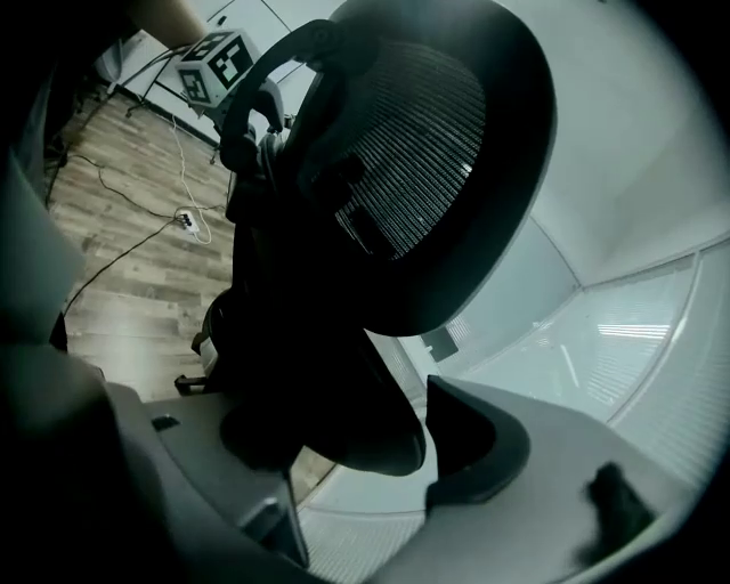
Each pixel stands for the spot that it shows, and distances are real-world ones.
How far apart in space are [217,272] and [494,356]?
2.342m

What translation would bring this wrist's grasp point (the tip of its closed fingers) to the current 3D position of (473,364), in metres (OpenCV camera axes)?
(0.972, 0.615, 1.253)

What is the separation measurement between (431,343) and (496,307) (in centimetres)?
69.5

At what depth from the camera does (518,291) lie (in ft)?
4.262

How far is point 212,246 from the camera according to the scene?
1.027 m

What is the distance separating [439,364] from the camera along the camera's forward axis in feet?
4.823

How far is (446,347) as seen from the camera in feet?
4.839

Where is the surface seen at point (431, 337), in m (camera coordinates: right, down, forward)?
(0.599, 0.431, 1.538)

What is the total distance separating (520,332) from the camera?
124.2cm

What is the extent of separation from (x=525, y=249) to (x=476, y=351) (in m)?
1.108

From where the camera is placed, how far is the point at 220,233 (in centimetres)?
115.9

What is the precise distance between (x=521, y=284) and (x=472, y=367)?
35.51 inches

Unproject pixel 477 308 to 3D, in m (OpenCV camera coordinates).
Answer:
(1.003, 0.159, 1.425)

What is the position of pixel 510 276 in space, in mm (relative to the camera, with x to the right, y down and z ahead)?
(1332, -138, 1343)

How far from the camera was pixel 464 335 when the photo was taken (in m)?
1.431

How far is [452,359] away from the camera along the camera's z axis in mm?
1438

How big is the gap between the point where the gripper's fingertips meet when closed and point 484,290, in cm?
170.7

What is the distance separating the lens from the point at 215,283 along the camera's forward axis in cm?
92.6

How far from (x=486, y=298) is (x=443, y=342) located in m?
0.578

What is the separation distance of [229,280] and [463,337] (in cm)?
198.1
